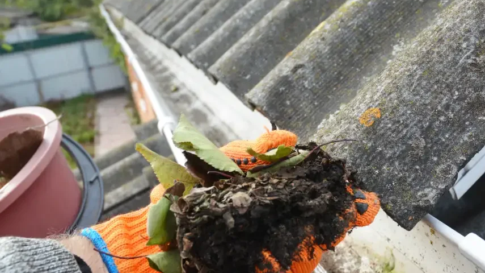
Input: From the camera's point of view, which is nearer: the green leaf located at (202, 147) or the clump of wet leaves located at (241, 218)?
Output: Should be the clump of wet leaves.
